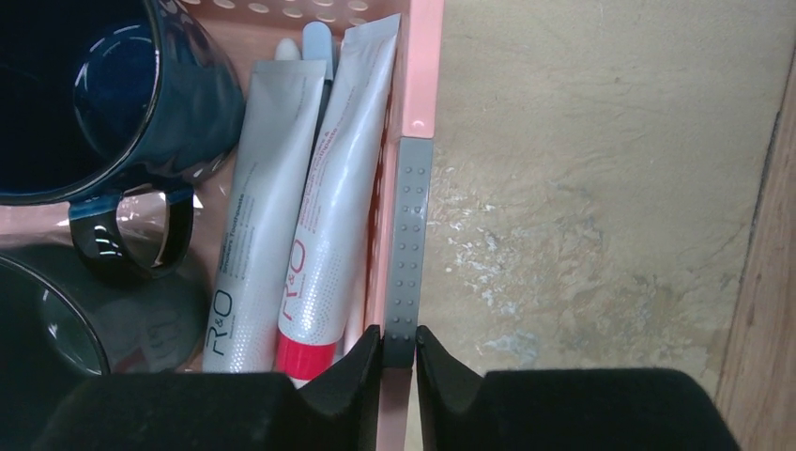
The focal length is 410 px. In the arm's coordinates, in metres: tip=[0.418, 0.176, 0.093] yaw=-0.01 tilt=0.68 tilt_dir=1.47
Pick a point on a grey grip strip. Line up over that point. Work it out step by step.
Grey grip strip: pixel (416, 149)
Where the gripper would land: (398, 331)
Gap right in the picture ~ 0.005 m
Gap up in the picture ~ 0.063 m
Picture right, in the arm's axes = (cos(yaw), sin(yaw)) = (cos(-0.01), sin(-0.01)) = (1.000, -0.010)
Picture up, in the arm's axes = (-sin(yaw), cos(yaw)) = (0.010, 1.000)
Move = gap right * picture right + gap up * picture up = 0.005 * (1.000, -0.010) + 0.063 * (0.010, 1.000) = (0.006, 0.063) m
Target = tip + move = (0.418, 0.176) + (0.006, 0.063) = (0.424, 0.239) m
Distance to move = sqrt(0.006**2 + 0.063**2) = 0.063 m
Already lined up (within 0.02 m)? 0.063 >= 0.02, so no
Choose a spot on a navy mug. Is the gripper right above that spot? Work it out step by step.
Navy mug: pixel (123, 105)
Where the gripper would land: (398, 331)
Gap right in the picture ~ -0.125 m
Gap up in the picture ~ 0.092 m
Picture right, in the arm's axes = (cos(yaw), sin(yaw)) = (cos(-0.01), sin(-0.01)) = (1.000, -0.010)
Picture up, in the arm's axes = (-sin(yaw), cos(yaw)) = (0.010, 1.000)
Move = gap right * picture right + gap up * picture up = -0.125 * (1.000, -0.010) + 0.092 * (0.010, 1.000) = (-0.124, 0.093) m
Target = tip + move = (0.418, 0.176) + (-0.124, 0.093) = (0.294, 0.269) m
Distance to move = sqrt((-0.124)**2 + 0.093**2) = 0.155 m
Lined up (within 0.02 m)? 0.155 >= 0.02, so no
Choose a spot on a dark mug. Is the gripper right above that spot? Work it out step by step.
Dark mug: pixel (70, 338)
Where the gripper would land: (398, 331)
Gap right in the picture ~ -0.158 m
Gap up in the picture ~ -0.021 m
Picture right, in the arm's axes = (cos(yaw), sin(yaw)) = (cos(-0.01), sin(-0.01)) = (1.000, -0.010)
Picture up, in the arm's axes = (-sin(yaw), cos(yaw)) = (0.010, 1.000)
Move = gap right * picture right + gap up * picture up = -0.158 * (1.000, -0.010) + (-0.021) * (0.010, 1.000) = (-0.158, -0.019) m
Target = tip + move = (0.418, 0.176) + (-0.158, -0.019) = (0.260, 0.157) m
Distance to move = sqrt((-0.158)**2 + (-0.019)**2) = 0.159 m
Lined up (within 0.02 m)? 0.159 >= 0.02, so no
